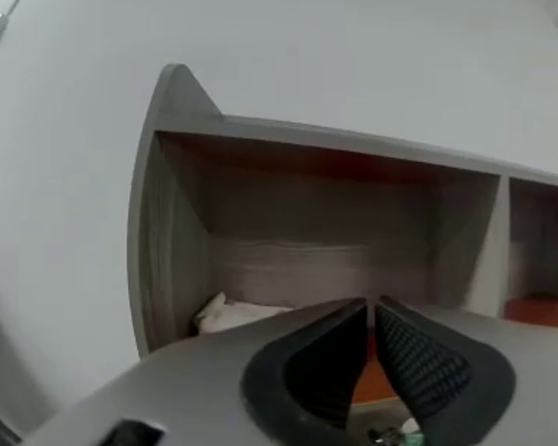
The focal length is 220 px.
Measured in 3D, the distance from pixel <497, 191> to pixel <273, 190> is 10 in.
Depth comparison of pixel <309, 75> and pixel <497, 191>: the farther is pixel <309, 75>.
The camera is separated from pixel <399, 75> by 10 in.
